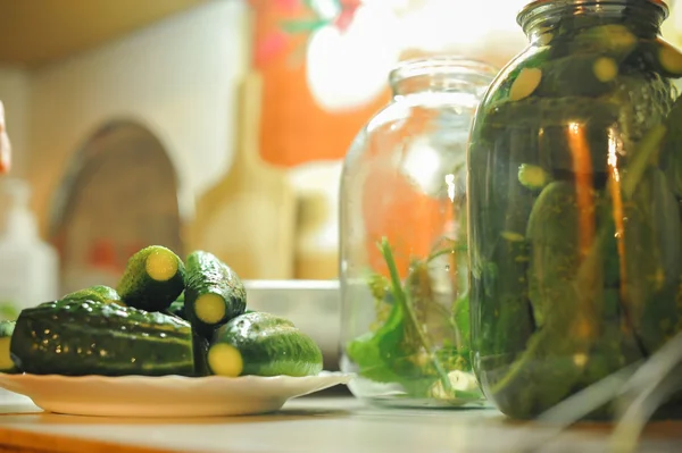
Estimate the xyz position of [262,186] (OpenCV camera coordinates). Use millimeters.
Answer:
(-161, -81, 1776)

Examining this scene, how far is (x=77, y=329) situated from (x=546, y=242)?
0.29 metres

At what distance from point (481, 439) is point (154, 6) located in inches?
70.2

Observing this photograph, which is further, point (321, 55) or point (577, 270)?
point (321, 55)

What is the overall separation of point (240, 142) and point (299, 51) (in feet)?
0.74

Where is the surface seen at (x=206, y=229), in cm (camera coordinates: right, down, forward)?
(-29, 1, 187)

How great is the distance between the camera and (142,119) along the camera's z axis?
2.14 metres

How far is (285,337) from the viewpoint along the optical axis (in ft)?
1.88

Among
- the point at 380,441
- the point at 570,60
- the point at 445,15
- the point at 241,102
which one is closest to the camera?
the point at 380,441

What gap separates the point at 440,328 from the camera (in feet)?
2.12

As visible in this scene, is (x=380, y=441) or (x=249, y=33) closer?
(x=380, y=441)

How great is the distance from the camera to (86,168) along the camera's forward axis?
7.64 feet

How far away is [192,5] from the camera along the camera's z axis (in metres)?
1.99

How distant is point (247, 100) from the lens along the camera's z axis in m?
1.83

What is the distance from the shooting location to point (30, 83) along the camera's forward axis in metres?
2.55

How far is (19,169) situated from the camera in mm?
2496

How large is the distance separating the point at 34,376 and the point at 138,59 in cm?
176

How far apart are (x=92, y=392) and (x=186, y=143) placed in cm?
150

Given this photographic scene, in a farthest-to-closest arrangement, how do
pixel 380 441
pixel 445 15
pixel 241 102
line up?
pixel 241 102
pixel 445 15
pixel 380 441

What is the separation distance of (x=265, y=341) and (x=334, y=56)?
121cm

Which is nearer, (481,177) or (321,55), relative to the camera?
(481,177)

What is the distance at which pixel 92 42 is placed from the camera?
232cm

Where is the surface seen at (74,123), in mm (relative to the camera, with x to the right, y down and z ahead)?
(-723, -281, 2363)
